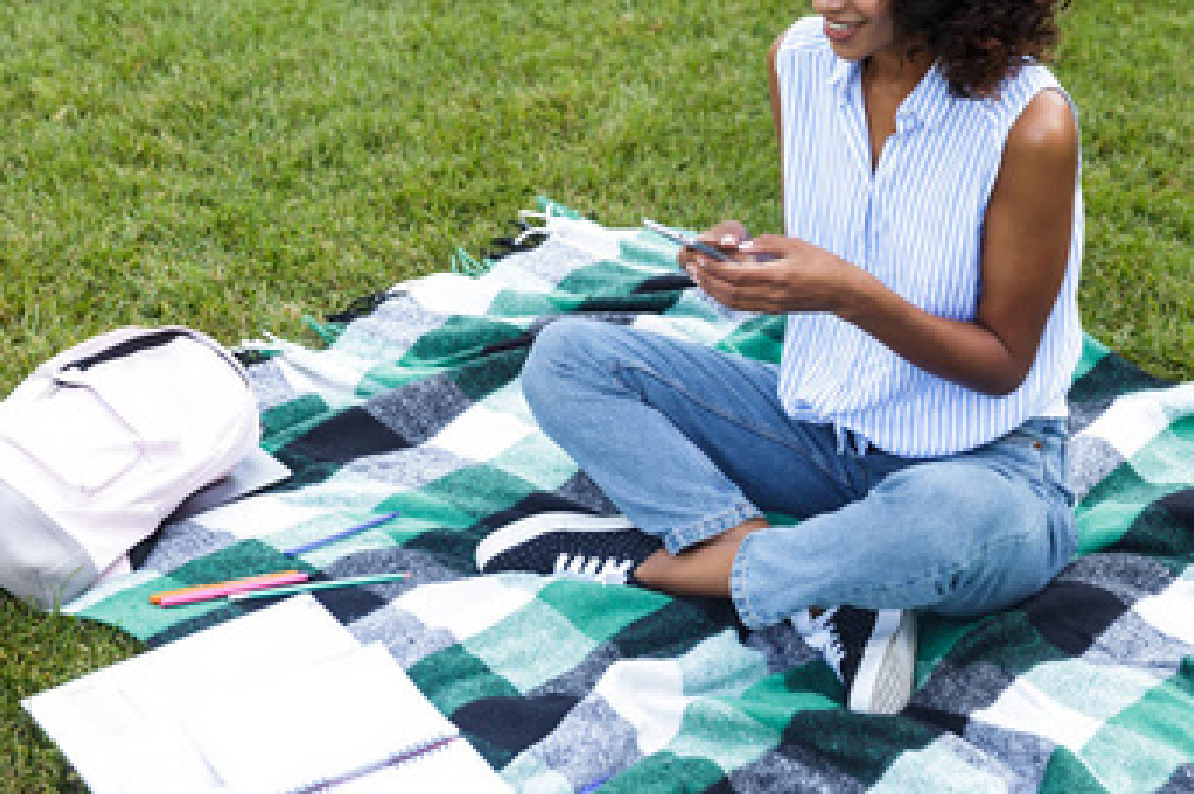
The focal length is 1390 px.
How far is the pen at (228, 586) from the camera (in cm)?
278.5
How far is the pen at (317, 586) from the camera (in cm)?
282.2
